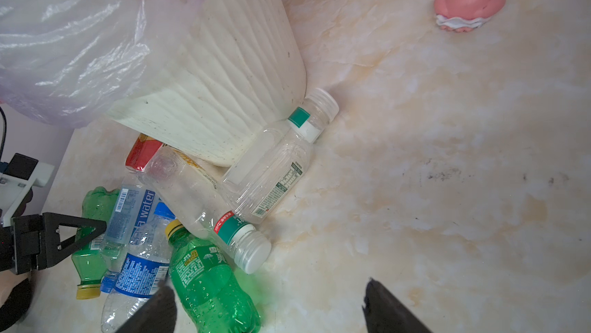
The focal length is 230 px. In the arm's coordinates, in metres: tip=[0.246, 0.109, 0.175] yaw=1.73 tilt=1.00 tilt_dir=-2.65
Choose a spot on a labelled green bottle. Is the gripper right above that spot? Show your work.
Labelled green bottle: pixel (209, 281)
Spot straight below the gripper: (349, 292)
Error right in the picture ≈ -0.135 m
Error up in the picture ≈ 0.009 m
Picture right, in the arm's axes = (cos(yaw), sin(yaw)) = (cos(1.73), sin(1.73)) = (-0.159, 0.987)
Picture up, in the arm's axes = (-sin(yaw), cos(yaw)) = (-0.987, -0.159)
Move = error right * picture right + error up * picture up = -0.135 * (-0.159, 0.987) + 0.009 * (-0.987, -0.159) = (0.013, -0.135) m
Target = tip + move = (0.246, 0.109) + (0.013, -0.135) = (0.259, -0.026) m
Distance to move = sqrt(0.013^2 + (-0.135)^2) = 0.136 m
Lined up (within 0.02 m)? 0.136 >= 0.02, so no
